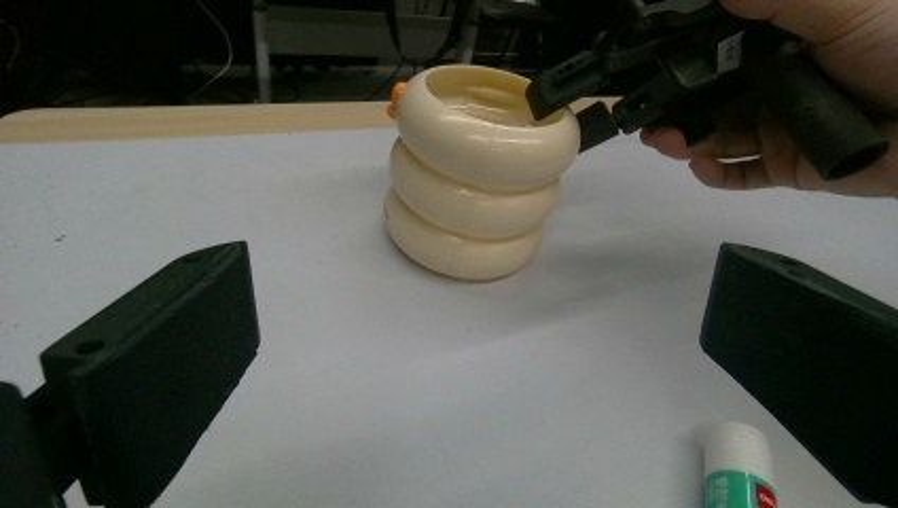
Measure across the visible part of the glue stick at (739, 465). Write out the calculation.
Real span ≈ 2.6 cm
Edge pixels: (704, 465), (769, 465)
Apparent span = 769 − 704 = 65 px
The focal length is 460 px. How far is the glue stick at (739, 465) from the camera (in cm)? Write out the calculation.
Distance from the camera = focal length × real span / apparent span = 460 × 2.6 / 65 = 18.4 cm
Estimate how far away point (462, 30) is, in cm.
128.4
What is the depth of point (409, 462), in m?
0.192
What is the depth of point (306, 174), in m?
0.333
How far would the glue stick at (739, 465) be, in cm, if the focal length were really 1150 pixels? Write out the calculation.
Distance from the camera = focal length × real span / apparent span = 1150 × 2.6 / 65 = 46.0 cm
